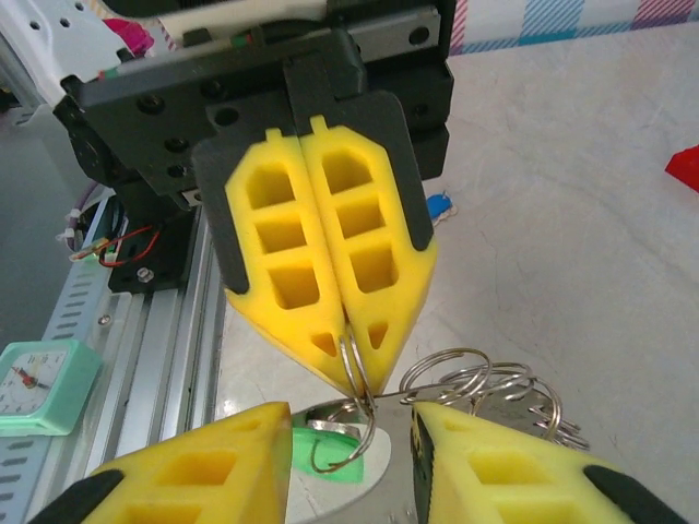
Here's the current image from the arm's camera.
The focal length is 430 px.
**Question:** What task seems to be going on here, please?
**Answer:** Handling metal rings with robot grippers

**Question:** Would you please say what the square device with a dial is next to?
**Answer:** The metal rail

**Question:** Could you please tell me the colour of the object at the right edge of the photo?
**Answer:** The object at the right edge is red.

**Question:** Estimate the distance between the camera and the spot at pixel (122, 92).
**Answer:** 10.7 centimeters

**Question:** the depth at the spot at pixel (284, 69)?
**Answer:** 10.7 centimeters

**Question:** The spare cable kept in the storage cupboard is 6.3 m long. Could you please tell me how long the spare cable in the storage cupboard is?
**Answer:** The spare cable is 6.3 m long.

